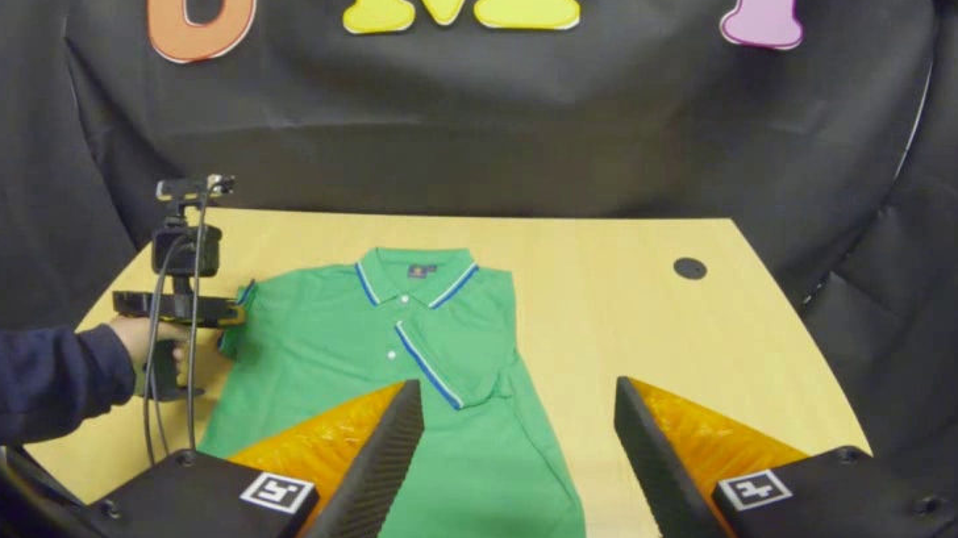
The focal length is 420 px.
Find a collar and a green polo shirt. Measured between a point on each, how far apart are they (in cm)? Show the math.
Collar: pixel (433, 288), depth ≈ 56.3 cm
Green polo shirt: pixel (391, 317), depth ≈ 50.9 cm
Difference across the image ≈ 5.7 cm
Depth difference = 56.3 − 50.9 = 5.4 cm
Straight-line distance = √(difference across the image² + depth difference²) = √(5.7² + 5.4²) = 7.9 cm
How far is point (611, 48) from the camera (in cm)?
57.1
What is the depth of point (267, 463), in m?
0.077
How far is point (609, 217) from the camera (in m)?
0.746
